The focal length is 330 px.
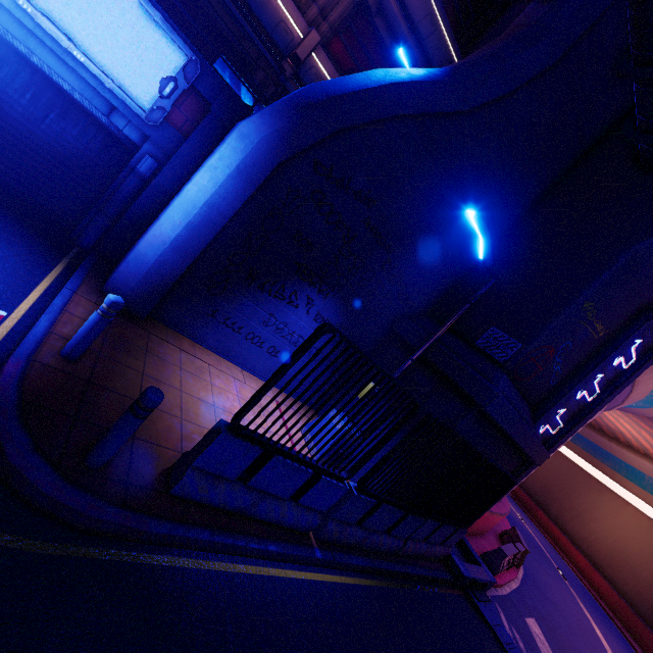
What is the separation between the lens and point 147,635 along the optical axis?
2.90 metres

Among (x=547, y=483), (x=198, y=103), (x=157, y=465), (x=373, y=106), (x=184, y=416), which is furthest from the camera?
(x=547, y=483)

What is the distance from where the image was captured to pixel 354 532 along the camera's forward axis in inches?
225

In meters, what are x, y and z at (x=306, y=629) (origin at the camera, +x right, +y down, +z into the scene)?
(-0.25, 3.84, 4.14)

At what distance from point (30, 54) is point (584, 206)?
41.4 ft

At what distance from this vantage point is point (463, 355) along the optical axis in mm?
8016

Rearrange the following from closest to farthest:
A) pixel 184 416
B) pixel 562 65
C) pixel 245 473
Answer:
pixel 245 473
pixel 184 416
pixel 562 65

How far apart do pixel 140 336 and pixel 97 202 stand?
158 inches

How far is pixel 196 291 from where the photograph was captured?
707 centimetres

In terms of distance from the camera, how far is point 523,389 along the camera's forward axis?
8289 mm

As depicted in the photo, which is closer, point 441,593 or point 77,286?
point 77,286

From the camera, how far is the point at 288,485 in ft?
15.4

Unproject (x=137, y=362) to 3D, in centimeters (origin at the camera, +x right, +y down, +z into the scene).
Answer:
(-315, 60, 544)

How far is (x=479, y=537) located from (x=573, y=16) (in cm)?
1626

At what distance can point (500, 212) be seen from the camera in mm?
9141

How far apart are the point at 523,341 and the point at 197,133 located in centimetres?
868

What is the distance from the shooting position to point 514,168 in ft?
28.3

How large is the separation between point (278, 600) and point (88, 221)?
8.28 m

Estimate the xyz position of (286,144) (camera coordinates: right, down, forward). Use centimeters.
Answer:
(-75, -339, 608)

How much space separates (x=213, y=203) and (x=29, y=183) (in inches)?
180

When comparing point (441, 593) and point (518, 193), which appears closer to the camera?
point (441, 593)

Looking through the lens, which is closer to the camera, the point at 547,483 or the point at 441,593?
the point at 441,593

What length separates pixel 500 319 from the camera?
8.24m
